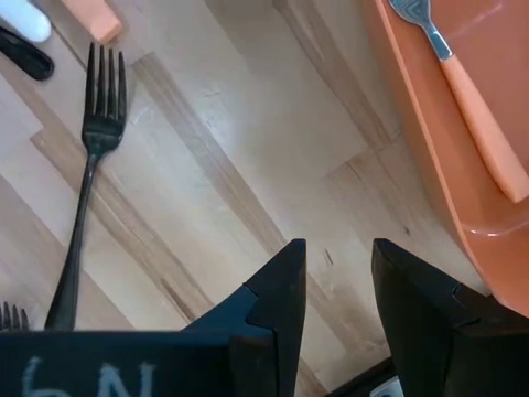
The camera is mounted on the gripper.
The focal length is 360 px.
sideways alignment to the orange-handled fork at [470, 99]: right by 9 cm
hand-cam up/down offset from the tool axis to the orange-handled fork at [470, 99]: up by 3 cm
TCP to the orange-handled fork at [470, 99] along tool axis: 15 cm
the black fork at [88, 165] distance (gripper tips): 21 cm
